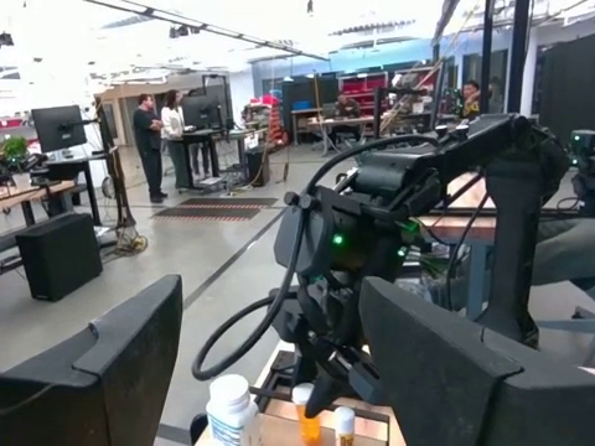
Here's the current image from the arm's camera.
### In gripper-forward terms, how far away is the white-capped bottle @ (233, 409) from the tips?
21.9 cm

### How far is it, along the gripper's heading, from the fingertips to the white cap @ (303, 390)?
25.9 cm

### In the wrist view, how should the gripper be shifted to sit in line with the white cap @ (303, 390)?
right by 5.5 cm, then down by 26.8 cm

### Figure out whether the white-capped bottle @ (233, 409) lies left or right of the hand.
left

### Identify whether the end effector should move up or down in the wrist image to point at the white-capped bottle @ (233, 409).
down

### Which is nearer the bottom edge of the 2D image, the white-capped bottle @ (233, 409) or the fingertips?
the white-capped bottle @ (233, 409)

